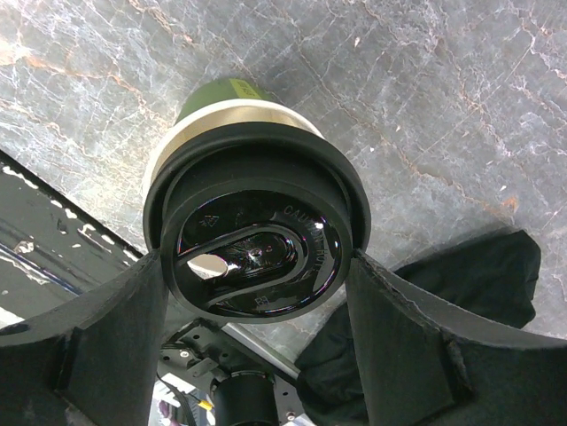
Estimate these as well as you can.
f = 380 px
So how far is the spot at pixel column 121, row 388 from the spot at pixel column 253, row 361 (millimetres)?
323
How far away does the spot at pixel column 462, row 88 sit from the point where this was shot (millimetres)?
286
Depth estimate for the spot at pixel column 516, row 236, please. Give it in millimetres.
351
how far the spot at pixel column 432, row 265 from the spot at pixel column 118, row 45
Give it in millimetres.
307
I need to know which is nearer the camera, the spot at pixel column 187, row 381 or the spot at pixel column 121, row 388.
spot at pixel column 121, row 388
